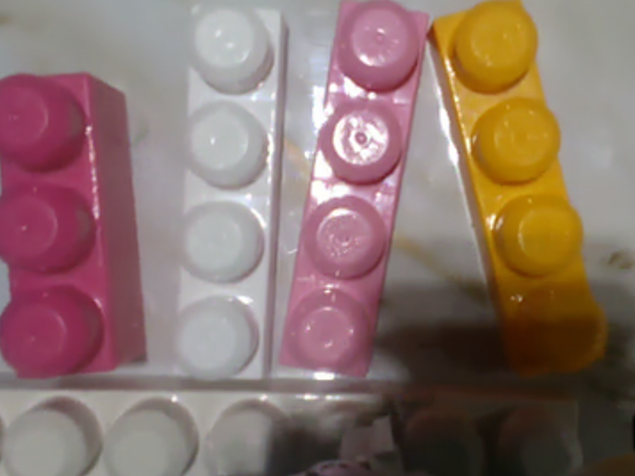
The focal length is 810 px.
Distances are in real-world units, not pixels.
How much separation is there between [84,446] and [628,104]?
22.2 centimetres

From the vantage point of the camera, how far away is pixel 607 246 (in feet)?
0.959

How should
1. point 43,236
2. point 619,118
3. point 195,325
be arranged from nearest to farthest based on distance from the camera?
point 43,236, point 195,325, point 619,118

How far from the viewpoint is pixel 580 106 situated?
0.292 m

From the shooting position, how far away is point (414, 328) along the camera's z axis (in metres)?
0.296

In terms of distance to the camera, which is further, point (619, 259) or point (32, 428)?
point (619, 259)

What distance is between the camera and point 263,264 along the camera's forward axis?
0.907 feet

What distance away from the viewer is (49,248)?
24.4 centimetres

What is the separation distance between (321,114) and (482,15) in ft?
0.229

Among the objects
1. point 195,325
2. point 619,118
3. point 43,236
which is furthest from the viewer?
point 619,118

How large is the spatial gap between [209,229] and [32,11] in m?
0.110

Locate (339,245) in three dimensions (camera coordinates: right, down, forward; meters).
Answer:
(0.007, 0.002, 0.260)

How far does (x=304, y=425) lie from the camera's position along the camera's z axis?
270 mm

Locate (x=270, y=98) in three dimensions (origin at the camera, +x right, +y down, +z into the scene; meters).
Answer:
(-0.016, -0.047, 0.278)

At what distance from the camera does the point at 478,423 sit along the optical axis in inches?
10.53

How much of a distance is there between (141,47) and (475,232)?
0.139 metres

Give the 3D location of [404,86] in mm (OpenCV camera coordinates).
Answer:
(29, -51, 270)

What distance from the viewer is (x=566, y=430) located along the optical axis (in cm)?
26.1

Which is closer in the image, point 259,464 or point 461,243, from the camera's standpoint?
point 259,464

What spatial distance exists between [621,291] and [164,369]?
0.171 metres

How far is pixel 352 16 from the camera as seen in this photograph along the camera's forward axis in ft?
0.850

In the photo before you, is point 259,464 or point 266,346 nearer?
point 259,464

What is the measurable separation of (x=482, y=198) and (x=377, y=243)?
41 mm
